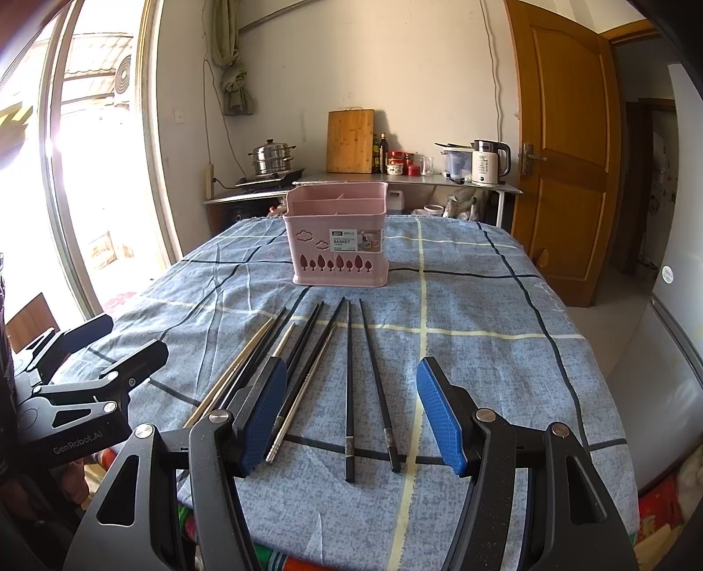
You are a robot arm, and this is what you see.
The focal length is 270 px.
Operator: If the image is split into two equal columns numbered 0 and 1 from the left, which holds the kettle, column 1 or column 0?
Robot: column 1
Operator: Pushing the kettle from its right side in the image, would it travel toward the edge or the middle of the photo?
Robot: the middle
